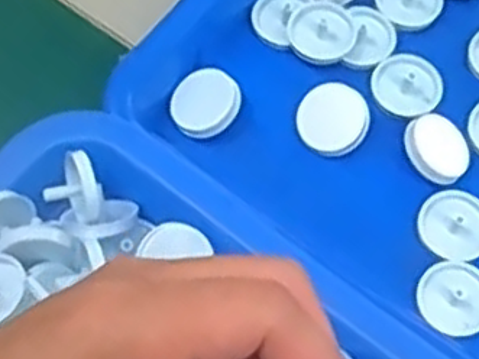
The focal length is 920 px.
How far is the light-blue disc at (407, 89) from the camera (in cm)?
41.0
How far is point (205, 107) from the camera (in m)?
0.396
